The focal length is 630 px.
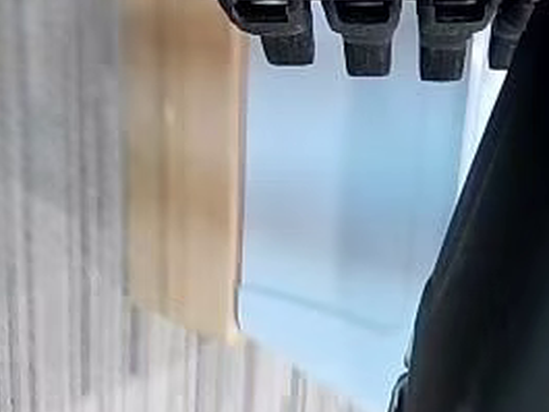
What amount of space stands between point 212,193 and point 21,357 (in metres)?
0.280

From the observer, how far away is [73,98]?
2.449ft

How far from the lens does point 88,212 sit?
2.635 ft

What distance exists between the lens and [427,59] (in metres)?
0.174

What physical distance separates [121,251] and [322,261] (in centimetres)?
31.7

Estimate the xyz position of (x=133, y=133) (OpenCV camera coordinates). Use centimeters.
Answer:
(-16.0, -8.8, 78.3)

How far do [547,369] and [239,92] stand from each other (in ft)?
2.046

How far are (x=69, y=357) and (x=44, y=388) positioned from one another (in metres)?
0.039

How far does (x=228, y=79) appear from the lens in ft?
2.181

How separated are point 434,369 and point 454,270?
1.3 centimetres

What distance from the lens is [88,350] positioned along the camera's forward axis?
0.862 metres

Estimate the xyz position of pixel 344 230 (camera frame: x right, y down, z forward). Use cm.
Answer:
(6.7, 2.3, 60.0)

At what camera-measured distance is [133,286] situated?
2.794 feet

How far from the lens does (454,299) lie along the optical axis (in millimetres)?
70

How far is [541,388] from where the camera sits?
0.064m

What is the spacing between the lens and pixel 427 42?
0.523 feet

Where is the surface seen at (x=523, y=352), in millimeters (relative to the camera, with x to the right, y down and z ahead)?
(25, 15, 63)
